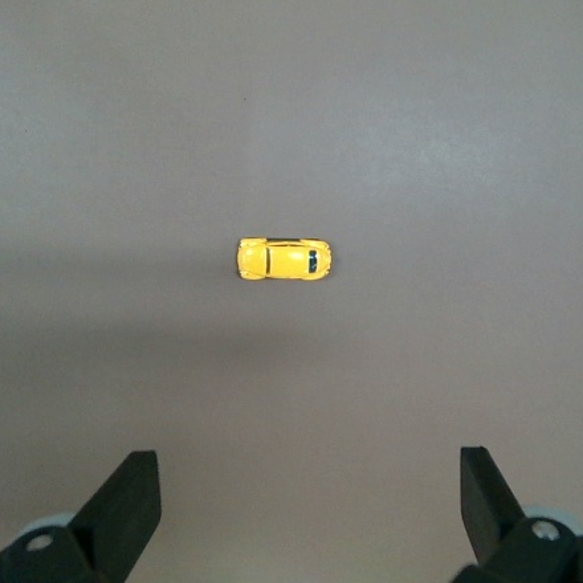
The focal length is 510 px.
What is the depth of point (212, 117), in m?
0.571
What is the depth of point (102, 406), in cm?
61.2
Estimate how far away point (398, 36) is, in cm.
56.6
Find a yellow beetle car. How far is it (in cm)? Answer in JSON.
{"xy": [264, 257], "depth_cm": 56.0}
